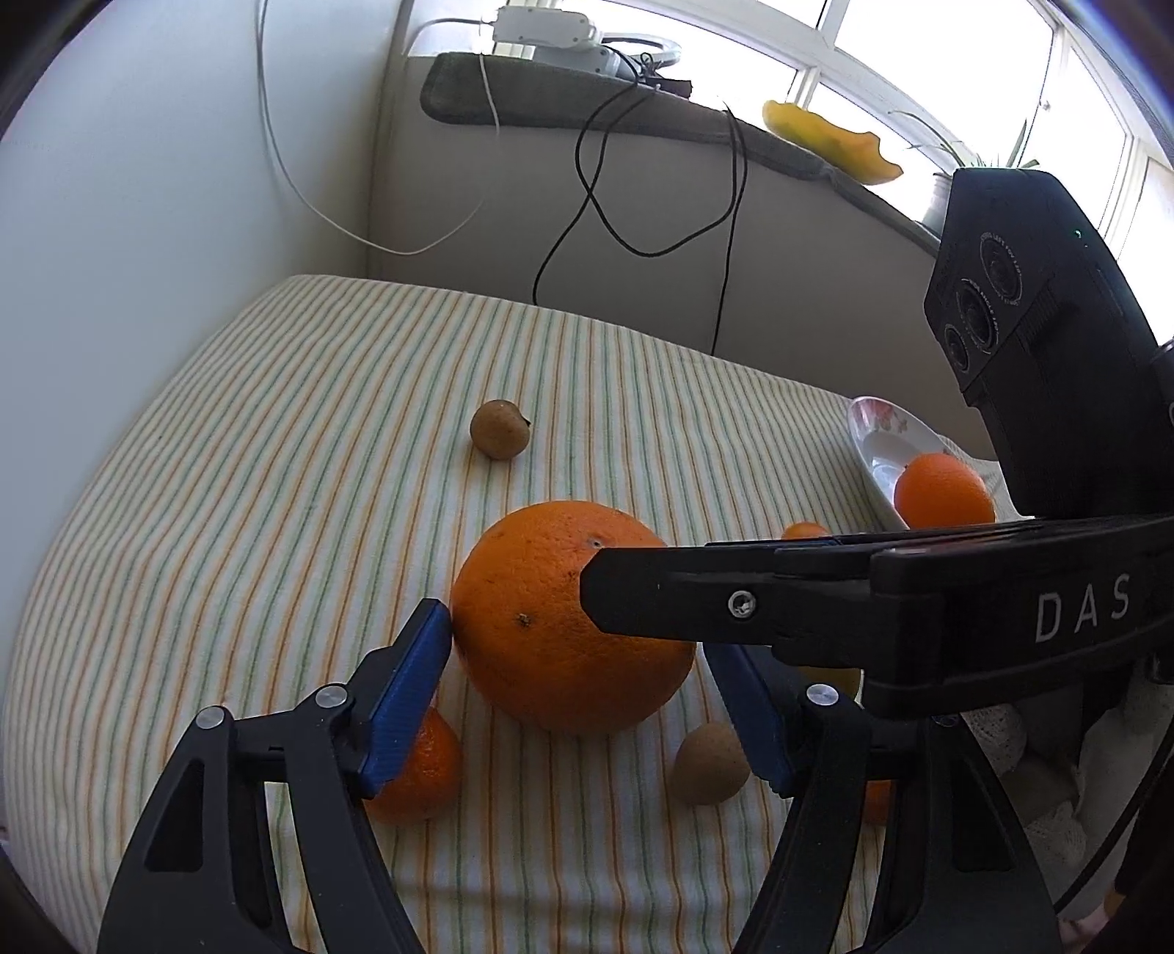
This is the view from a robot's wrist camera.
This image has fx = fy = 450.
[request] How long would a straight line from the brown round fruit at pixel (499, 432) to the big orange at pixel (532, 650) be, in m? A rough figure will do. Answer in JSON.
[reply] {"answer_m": 0.11}
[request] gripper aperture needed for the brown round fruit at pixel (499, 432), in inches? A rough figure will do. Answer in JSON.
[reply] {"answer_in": 1}
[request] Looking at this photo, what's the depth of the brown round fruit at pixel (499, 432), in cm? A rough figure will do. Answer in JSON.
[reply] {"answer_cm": 19}
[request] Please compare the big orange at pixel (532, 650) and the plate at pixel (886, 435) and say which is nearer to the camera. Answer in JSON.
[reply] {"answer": "big orange"}
